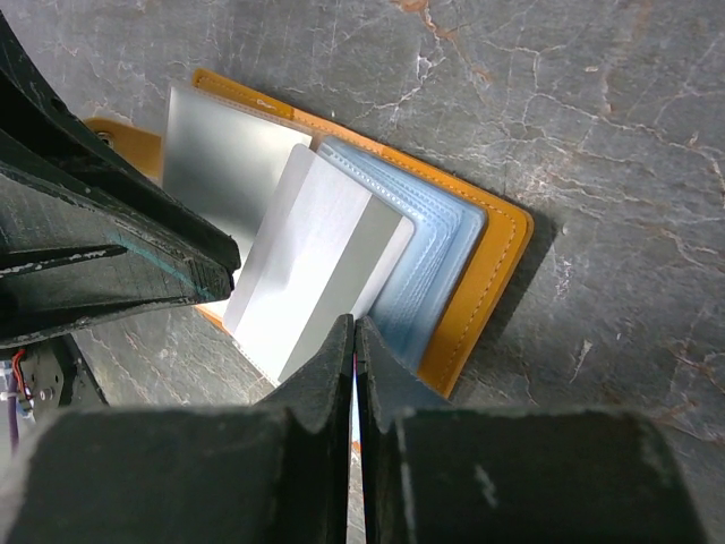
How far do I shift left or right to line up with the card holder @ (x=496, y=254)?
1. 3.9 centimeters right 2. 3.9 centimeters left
1
